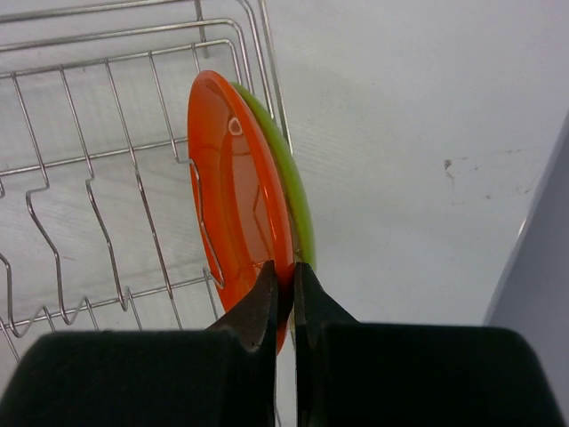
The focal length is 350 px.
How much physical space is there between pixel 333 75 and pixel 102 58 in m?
0.178

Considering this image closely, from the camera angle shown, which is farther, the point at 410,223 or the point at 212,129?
the point at 410,223

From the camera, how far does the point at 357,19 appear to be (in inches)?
11.23

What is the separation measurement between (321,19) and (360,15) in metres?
0.034

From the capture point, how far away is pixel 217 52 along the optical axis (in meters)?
0.270

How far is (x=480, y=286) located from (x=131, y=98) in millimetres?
367

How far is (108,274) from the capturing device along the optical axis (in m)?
0.284

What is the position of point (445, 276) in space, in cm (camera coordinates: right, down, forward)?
(15.6, 6.0, 34.6)

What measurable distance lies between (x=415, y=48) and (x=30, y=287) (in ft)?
1.228

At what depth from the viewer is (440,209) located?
0.331 metres

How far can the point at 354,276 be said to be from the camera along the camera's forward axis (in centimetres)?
32.7

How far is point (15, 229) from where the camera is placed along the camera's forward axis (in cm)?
26.6

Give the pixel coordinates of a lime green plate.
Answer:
[301,199]

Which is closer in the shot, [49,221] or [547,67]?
[49,221]

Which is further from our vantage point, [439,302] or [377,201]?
[439,302]

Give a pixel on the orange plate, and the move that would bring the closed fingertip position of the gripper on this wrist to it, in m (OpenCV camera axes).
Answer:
(236, 196), offset (-0.028, -0.035, 0.052)

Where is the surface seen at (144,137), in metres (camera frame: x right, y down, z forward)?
(-0.112, -0.061, 0.271)

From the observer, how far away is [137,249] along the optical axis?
0.932 ft

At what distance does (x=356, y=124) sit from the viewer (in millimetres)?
301
